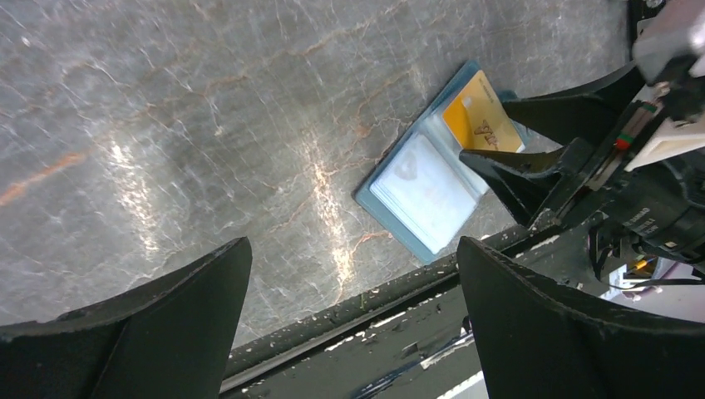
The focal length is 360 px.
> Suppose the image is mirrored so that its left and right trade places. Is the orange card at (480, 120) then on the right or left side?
Left
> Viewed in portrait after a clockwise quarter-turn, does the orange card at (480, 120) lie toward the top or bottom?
Bottom
